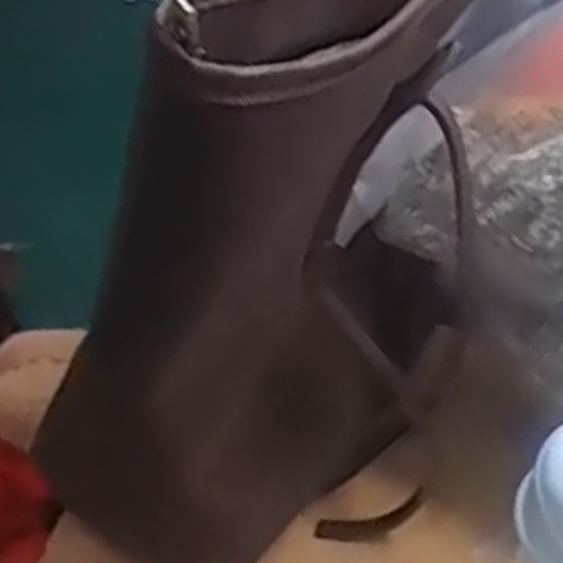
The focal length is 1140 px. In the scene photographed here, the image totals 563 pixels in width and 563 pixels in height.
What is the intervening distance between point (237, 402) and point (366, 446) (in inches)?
4.39

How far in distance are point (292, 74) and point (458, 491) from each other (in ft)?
0.81

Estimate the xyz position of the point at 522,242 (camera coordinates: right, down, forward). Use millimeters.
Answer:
(100, -16, 472)

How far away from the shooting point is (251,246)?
1.249ft

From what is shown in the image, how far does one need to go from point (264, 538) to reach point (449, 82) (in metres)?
0.22

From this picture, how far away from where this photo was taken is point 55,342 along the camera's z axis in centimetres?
57.1

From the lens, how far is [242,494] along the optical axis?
0.47 metres

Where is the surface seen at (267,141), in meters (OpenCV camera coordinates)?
(-0.004, -0.042, 0.349)

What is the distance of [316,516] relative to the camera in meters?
0.53

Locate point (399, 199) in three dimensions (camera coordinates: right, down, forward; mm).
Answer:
(53, -36, 511)

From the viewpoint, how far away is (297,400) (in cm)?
46.9

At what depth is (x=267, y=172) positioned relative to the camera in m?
0.36

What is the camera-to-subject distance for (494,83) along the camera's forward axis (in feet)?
1.74

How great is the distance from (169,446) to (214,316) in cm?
6.5

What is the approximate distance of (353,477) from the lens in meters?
0.53

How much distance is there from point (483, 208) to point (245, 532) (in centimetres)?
17.3

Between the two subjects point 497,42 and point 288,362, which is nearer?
point 288,362

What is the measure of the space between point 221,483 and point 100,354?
0.08 metres

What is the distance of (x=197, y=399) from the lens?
0.41 metres
